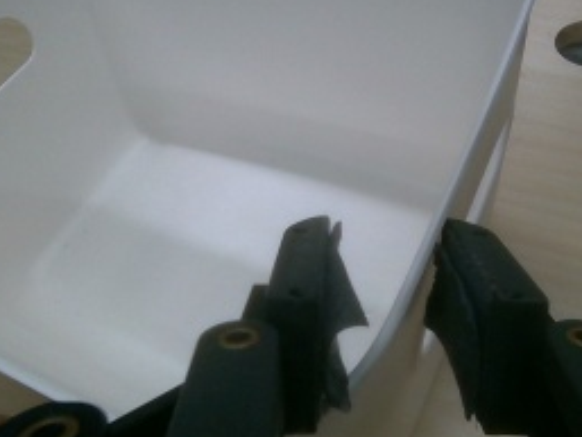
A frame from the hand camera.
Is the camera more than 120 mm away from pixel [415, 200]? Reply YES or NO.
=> YES
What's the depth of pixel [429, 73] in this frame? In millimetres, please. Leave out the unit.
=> 224
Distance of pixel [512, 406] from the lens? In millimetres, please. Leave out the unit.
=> 69
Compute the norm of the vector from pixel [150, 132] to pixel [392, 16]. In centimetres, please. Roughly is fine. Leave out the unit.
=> 18
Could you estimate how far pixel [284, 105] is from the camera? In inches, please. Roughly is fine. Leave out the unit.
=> 11
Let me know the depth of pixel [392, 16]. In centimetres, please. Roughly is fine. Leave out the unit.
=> 22
